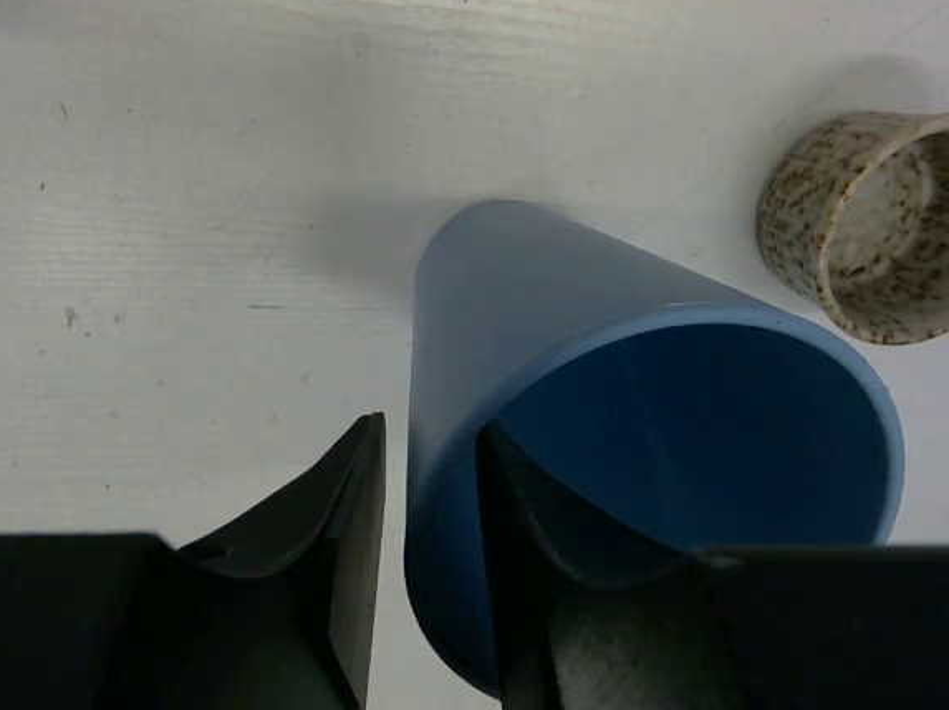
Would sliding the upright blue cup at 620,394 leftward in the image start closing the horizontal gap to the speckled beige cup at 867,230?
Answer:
no
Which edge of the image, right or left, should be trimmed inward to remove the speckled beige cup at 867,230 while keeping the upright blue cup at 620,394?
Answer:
right
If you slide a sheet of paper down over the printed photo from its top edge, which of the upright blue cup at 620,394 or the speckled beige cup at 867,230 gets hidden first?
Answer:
the speckled beige cup
